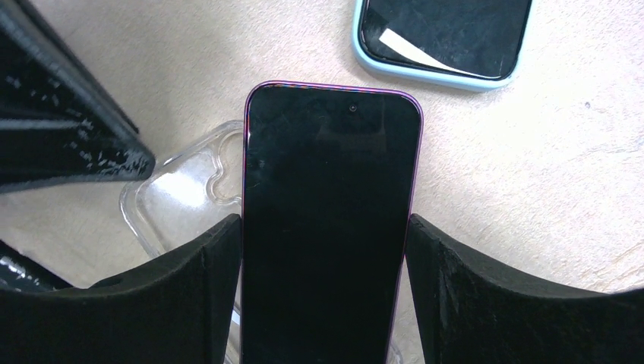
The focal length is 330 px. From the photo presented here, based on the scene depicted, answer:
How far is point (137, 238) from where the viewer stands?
0.160m

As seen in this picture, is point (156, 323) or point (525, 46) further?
point (525, 46)

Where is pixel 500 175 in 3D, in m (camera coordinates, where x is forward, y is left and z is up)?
(0.161, -0.085, 0.006)

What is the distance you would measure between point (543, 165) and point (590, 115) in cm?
3.2

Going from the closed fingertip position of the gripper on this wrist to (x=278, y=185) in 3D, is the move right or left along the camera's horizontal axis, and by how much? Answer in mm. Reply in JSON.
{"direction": "left", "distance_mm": 19}

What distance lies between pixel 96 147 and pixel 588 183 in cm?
21.8

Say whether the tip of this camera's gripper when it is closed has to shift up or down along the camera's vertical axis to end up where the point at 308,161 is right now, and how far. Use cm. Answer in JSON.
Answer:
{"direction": "up", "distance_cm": 2.5}

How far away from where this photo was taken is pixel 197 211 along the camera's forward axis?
0.159 m

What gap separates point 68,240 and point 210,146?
3.34 inches

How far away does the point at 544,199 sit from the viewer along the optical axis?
0.535ft

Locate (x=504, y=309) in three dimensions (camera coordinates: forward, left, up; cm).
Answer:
(6.5, -3.5, -2.4)

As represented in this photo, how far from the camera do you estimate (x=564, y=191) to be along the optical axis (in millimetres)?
163

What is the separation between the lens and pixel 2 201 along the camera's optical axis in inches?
6.16

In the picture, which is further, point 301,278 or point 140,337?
point 301,278

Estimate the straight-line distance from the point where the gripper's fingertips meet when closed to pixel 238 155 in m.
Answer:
0.052

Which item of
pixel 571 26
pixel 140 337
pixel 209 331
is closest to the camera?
pixel 140 337

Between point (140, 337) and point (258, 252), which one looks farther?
point (258, 252)

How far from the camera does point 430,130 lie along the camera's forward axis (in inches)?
6.18

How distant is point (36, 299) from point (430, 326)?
4.15 inches

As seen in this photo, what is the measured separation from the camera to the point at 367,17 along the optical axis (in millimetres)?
137

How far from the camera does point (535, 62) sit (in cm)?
15.4

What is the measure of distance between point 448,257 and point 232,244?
79 millimetres

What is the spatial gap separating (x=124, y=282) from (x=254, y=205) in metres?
0.067

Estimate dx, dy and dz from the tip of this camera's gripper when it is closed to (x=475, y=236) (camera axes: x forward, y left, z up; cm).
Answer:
(1.5, -7.5, -0.9)

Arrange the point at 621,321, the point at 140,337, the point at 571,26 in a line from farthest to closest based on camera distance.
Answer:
the point at 571,26
the point at 140,337
the point at 621,321

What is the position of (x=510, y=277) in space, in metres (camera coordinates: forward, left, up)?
(0.078, -0.044, -0.021)

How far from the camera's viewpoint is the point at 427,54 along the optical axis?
139 millimetres
